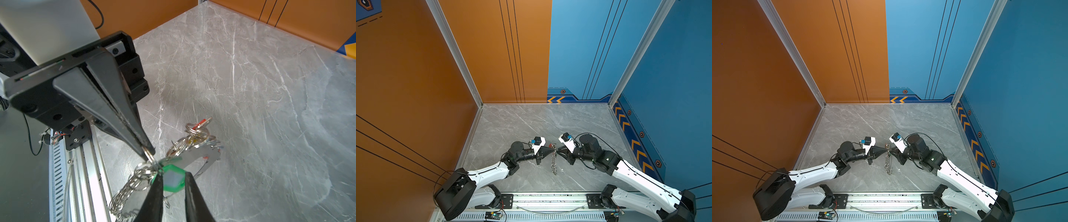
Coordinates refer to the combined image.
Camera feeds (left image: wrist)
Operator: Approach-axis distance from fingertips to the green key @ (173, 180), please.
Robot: 0.7 cm
